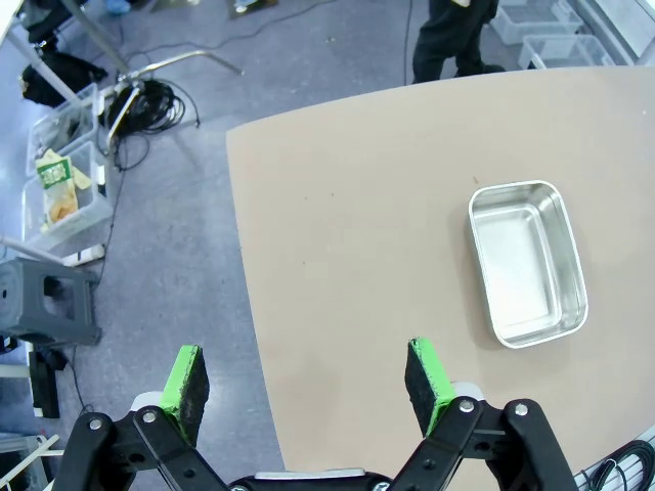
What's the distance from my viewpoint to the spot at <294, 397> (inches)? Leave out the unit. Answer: 16.8
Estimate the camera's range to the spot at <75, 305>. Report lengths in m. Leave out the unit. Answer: 1.434
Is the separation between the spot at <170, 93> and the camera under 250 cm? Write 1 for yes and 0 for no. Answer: 1
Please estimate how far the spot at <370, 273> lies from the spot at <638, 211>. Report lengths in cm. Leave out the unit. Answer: 43.2
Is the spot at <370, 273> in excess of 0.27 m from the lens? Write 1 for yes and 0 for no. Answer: 1
